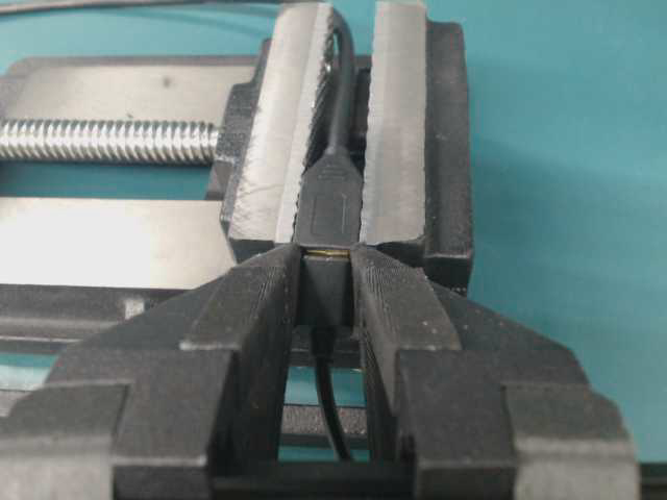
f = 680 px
The spot at pixel 391,224 and the spot at pixel 88,267 differ in depth, and the closer of them is the spot at pixel 391,224.
The range from the camera to the spot at pixel 114,168 is 0.289 metres.
The distance from the camera to the spot at pixel 586,178 comes out to 0.266 metres.
Of the spot at pixel 527,213 and the spot at pixel 227,341, the one sitting further away is the spot at pixel 527,213.
Measured point to point, the spot at pixel 391,224 and the spot at pixel 227,341 are 0.099 metres apart.
Seen from the camera, the spot at pixel 383,66 lies at a depth of 0.220 metres.
distance from the spot at pixel 88,267 to the spot at pixel 527,213 is roughly 0.160 metres
